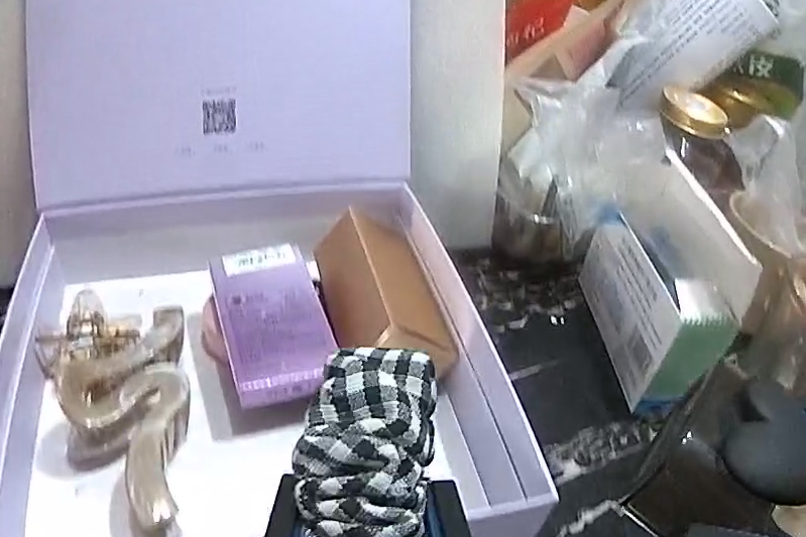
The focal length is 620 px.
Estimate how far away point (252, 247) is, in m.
0.374
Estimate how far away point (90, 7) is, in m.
0.289
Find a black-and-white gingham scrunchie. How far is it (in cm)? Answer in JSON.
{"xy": [361, 456], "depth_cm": 10.4}
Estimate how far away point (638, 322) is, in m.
0.322
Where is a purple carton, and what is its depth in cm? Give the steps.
Position in the image: (271, 315)
Edges: (223, 337), (324, 313)
Span in pixels = √((324 - 223)² + (337 - 313)²) = 104 px
True span ≈ 5.1 cm
Depth = focal length · true span / span in pixels = 620 · 5.1 / 104 = 30.4 cm
